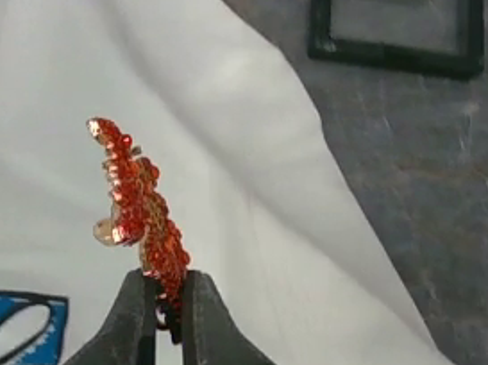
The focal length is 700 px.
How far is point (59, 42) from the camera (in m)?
0.262
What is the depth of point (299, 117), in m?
0.264
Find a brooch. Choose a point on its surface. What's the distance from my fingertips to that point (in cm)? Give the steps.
Where the fingertips would meet: pixel (173, 291), depth ≈ 14.9 cm
Brooch: pixel (140, 222), depth ≈ 13.3 cm
Forward = object depth - fingertip depth = 13.3 - 14.9 = -1.6 cm
Right of the fingertips ≈ -0.6 cm
Down from the fingertips ≈ -1.5 cm
Straight-line distance = √(forward² + right² + down²) = √((-1.6)² + (-0.6)² + (-1.5)²) = 2.3 cm
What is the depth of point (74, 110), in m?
0.256
